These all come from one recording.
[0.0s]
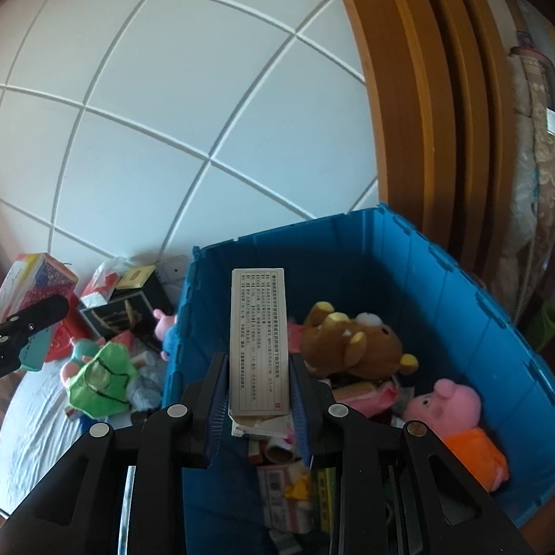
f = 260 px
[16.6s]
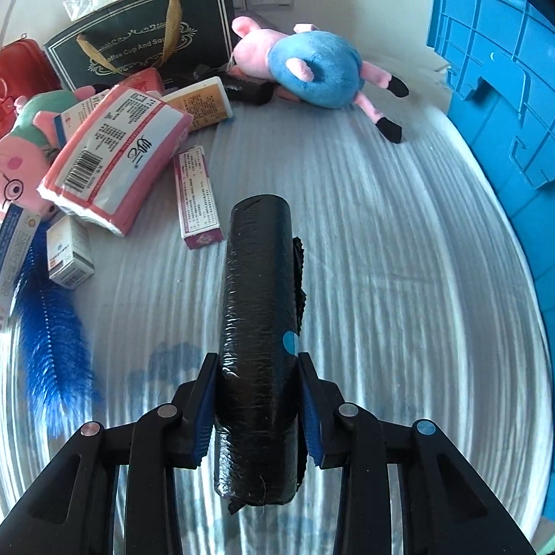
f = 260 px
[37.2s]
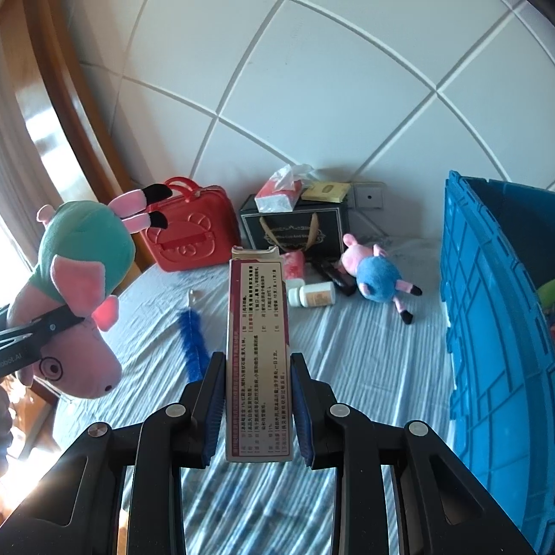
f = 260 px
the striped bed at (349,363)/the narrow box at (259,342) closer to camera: The narrow box.
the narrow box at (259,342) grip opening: 3 cm.
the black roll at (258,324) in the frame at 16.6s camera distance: 11 cm.
